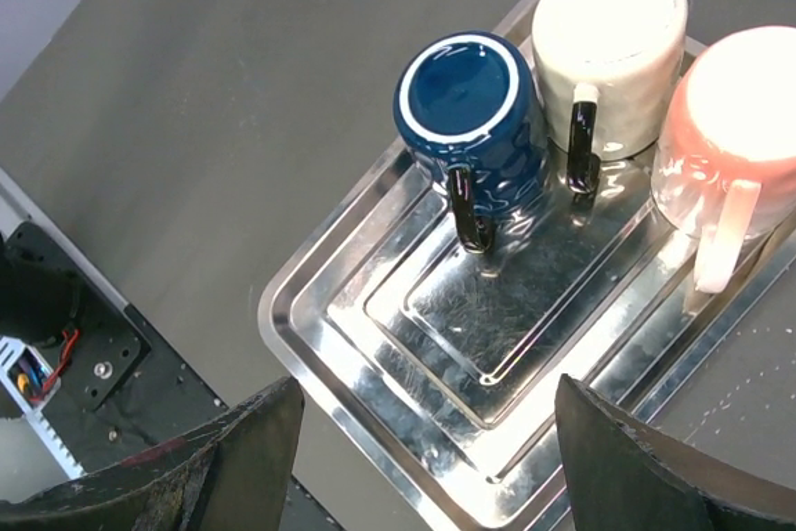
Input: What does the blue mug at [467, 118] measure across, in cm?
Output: 7.5 cm
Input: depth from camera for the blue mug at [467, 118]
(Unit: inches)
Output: 12.0 in
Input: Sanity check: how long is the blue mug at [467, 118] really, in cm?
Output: 11.2 cm
